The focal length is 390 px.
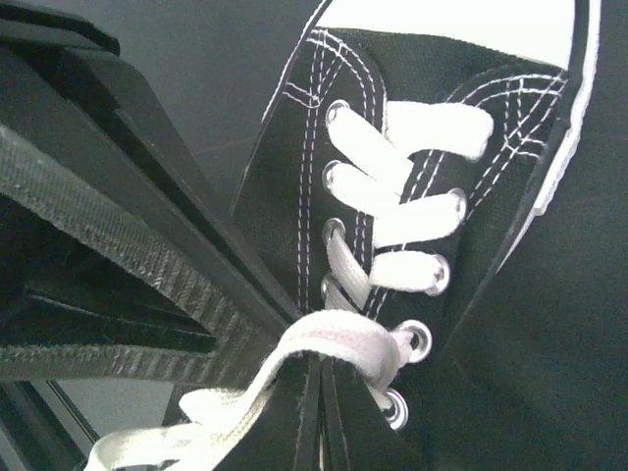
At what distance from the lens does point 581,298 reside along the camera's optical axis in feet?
0.361

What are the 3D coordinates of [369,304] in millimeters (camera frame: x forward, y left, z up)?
(91, -14, -16)

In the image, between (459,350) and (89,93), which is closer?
(89,93)

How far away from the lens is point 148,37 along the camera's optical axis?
7.84 inches

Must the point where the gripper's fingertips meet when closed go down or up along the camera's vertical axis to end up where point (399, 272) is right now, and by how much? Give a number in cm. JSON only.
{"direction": "up", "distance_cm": 2.5}

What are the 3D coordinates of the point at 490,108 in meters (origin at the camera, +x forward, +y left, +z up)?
(0.088, -0.041, 0.030)

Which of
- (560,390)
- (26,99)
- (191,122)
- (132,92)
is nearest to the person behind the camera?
(26,99)

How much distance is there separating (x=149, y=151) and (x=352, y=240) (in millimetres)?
52

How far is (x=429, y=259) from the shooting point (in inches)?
3.32

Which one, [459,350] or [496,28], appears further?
[459,350]

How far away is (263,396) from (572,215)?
0.338 ft

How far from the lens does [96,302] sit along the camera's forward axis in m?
0.089

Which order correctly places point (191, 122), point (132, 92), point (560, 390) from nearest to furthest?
point (132, 92) < point (560, 390) < point (191, 122)

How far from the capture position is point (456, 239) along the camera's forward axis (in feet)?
0.299

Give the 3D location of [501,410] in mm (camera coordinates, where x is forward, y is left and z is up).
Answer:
(114, -57, -52)

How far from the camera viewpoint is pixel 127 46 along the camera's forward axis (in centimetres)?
20.5

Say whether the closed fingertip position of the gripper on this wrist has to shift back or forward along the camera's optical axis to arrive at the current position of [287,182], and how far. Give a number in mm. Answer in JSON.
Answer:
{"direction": "forward", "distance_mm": 24}

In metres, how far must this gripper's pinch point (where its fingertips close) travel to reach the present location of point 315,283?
0.024

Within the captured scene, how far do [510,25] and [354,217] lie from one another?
5.8 cm

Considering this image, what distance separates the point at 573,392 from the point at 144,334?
11.5 centimetres

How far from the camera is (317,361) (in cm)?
7.9

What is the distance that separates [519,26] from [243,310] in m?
0.089

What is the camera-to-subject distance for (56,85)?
0.076 metres

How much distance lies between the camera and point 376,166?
0.091 metres

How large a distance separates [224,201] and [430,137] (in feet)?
0.334

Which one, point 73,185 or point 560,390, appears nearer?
point 73,185

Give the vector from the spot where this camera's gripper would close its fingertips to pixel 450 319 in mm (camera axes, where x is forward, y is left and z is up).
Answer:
(0, -32, 13)
